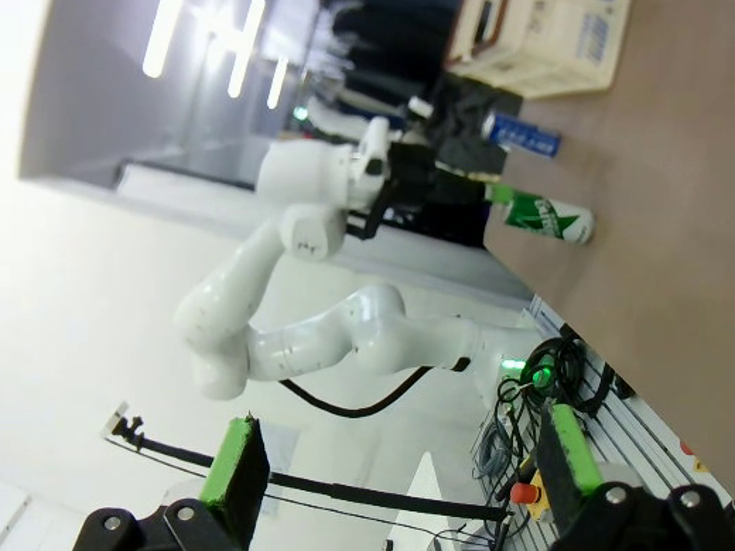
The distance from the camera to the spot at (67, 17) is 5.0 ft.
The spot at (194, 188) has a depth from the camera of 5.5 ft.
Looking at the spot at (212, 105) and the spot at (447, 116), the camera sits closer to the spot at (447, 116).
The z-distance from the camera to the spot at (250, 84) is 8.5 ft.
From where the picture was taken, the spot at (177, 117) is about 7.6 ft away.
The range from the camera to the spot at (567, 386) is 2.7 ft.
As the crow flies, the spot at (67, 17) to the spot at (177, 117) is 2.7 ft.
